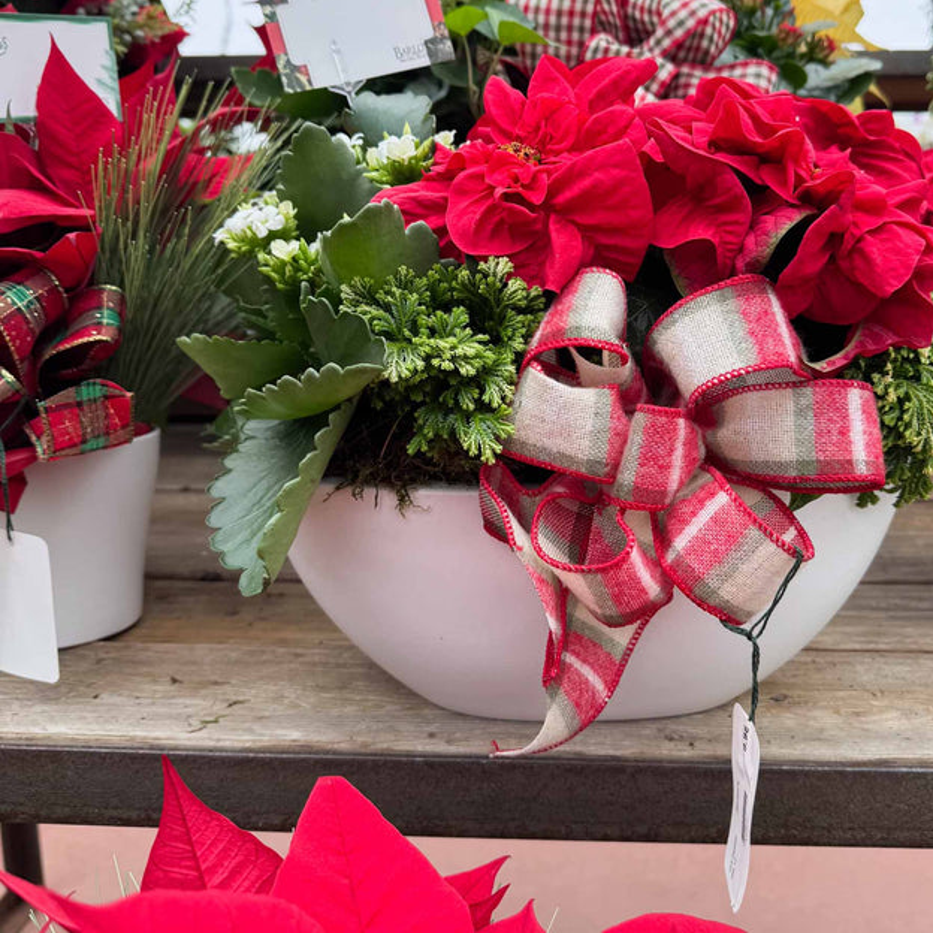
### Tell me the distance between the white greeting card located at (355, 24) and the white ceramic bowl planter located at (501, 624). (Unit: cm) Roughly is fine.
Straight line: 38 cm.

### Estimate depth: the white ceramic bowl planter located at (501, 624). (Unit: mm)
Close to 731 mm.

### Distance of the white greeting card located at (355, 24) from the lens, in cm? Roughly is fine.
It's about 91 cm away.

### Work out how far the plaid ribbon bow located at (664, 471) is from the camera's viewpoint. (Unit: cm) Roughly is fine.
About 66 cm from the camera.

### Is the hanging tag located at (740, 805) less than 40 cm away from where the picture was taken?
Nope

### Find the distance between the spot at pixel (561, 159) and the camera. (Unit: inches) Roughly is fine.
It's about 27 in away.

